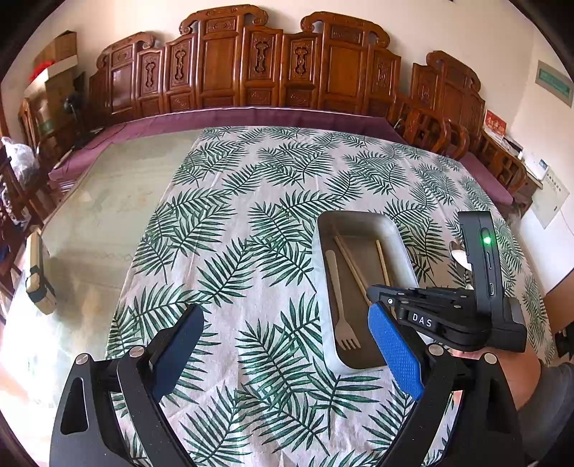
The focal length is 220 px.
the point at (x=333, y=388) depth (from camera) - 0.21 m.
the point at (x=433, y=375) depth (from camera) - 0.06 m.
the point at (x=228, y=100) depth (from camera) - 1.04 m.
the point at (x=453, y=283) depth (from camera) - 0.30 m.
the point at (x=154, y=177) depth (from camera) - 0.42 m.
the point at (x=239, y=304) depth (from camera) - 0.26 m.
